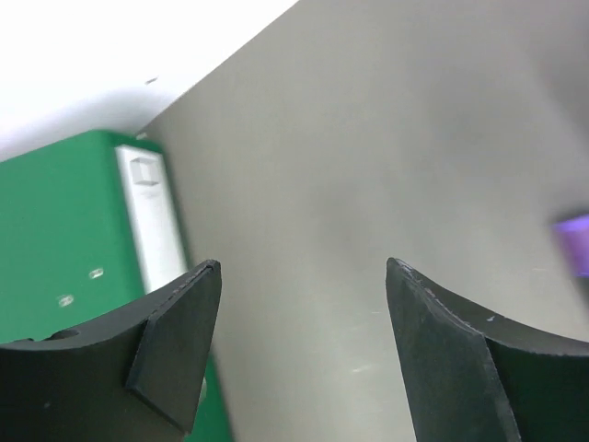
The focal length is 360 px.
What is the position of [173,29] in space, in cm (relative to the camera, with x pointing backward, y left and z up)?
(-27.6, 9.7, 14.9)

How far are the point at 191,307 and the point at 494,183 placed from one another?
0.684 ft

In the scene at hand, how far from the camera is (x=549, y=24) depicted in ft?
0.722

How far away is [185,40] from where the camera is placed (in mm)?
292

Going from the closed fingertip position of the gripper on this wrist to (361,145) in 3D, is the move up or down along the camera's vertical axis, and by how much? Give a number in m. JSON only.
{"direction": "up", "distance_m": 0.077}

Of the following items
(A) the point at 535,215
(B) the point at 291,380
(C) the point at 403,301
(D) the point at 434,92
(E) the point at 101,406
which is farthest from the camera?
(B) the point at 291,380

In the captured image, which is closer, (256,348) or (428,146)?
(428,146)

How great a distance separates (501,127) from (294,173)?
0.152m

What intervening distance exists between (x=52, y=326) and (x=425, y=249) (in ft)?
0.974

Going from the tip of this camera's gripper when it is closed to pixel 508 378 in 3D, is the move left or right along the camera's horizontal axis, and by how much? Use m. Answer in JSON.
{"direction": "right", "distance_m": 0.034}

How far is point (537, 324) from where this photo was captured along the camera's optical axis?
0.224 m

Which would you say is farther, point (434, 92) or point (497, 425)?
point (434, 92)

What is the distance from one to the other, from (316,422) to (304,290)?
108mm

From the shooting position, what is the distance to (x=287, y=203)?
0.994ft

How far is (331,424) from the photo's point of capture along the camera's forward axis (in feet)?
0.940

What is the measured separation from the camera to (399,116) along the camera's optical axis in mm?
261

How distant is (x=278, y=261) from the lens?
12.11 inches

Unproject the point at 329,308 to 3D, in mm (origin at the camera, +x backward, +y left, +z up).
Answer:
(-287, -24, -70)

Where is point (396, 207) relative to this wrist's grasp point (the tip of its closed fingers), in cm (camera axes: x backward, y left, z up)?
(-11.4, -7.0, 2.9)

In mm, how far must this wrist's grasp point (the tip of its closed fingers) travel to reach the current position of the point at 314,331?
161

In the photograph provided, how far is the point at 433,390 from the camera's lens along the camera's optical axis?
0.309ft

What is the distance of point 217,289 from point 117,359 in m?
0.076

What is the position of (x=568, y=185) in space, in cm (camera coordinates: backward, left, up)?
(-21.6, -16.3, 2.2)

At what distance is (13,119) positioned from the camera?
296mm

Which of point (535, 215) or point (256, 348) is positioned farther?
point (256, 348)

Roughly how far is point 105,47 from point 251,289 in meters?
0.223

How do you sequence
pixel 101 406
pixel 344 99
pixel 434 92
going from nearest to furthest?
pixel 101 406
pixel 434 92
pixel 344 99
